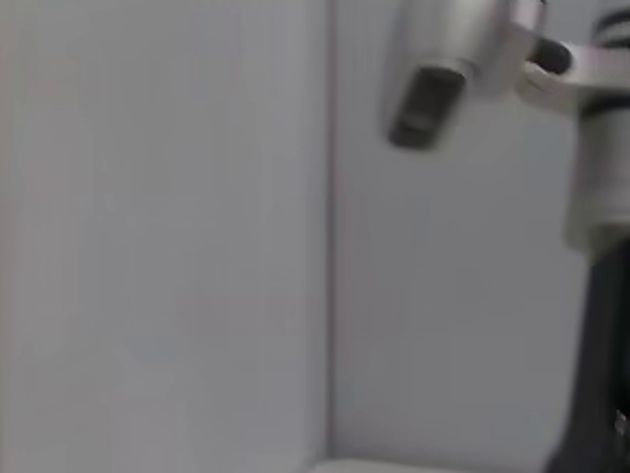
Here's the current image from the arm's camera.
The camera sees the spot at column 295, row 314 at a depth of 96.3 centimeters.
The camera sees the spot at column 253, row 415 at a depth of 91.3 centimeters.
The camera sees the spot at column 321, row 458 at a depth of 103.0 centimeters.
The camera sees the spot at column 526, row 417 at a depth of 97.1 centimeters.
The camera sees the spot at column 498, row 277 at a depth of 96.2 centimeters.
